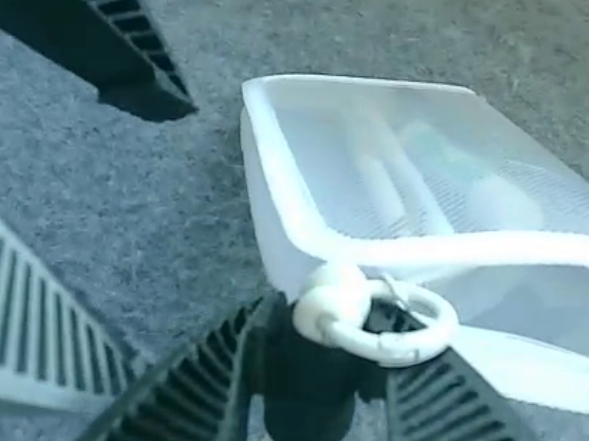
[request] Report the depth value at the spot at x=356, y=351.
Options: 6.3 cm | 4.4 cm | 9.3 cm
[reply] 9.3 cm
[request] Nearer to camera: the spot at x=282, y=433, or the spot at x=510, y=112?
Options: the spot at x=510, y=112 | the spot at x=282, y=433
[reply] the spot at x=282, y=433
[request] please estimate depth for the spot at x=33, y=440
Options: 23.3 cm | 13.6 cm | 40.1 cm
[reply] 23.3 cm
